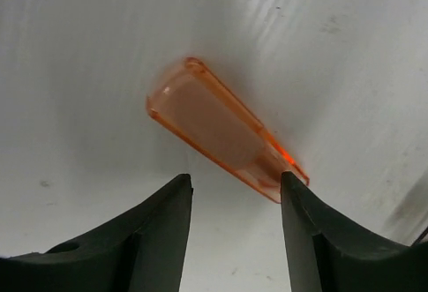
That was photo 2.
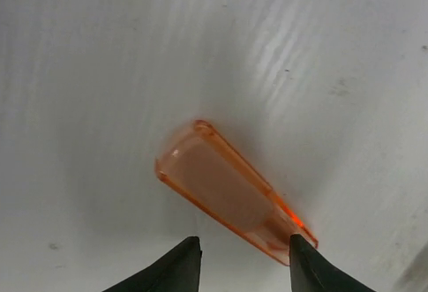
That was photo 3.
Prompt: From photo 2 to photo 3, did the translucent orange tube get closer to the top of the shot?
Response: no

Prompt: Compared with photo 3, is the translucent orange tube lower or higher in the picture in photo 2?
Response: higher

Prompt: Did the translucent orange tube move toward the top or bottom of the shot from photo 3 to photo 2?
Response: top

